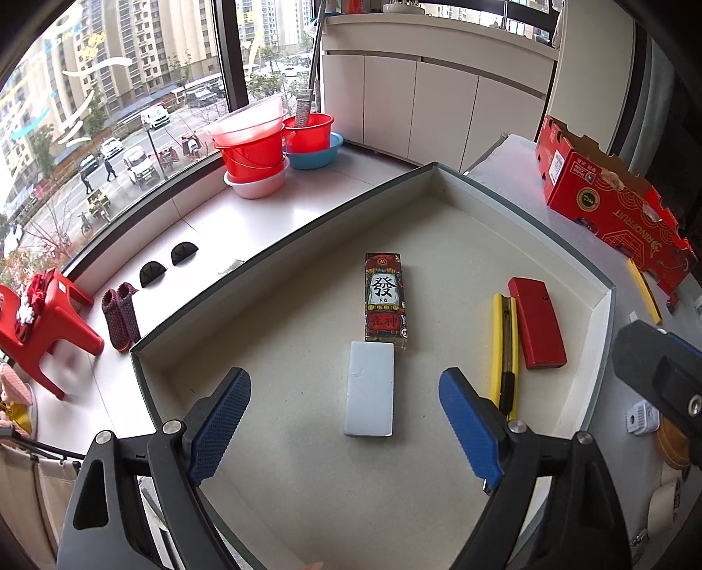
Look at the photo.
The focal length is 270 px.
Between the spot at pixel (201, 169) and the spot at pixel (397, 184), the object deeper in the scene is the spot at pixel (201, 169).
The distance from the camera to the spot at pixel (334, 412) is 13.1 cm.
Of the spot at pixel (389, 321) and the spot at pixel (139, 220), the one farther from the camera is the spot at pixel (139, 220).
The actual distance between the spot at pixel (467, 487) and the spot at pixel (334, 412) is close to 8.3 cm.
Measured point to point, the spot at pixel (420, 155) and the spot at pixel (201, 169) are 109.5 cm apart.
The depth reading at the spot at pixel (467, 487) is 10.4 cm.
